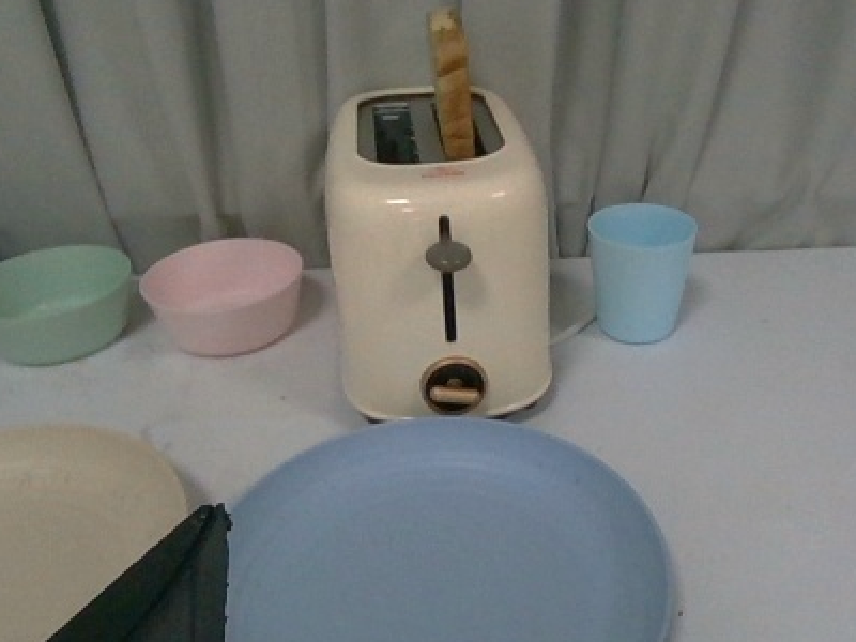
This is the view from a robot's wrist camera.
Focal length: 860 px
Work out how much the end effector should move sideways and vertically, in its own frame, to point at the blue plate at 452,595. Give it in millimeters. Left 19 millimeters, down 255 millimeters.
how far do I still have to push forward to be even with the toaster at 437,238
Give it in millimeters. 341 millimeters.
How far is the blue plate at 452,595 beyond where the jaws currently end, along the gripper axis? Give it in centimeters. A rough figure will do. 22 centimeters.
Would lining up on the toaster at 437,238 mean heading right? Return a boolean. False
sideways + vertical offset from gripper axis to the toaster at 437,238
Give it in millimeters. Left 28 millimeters, down 122 millimeters.
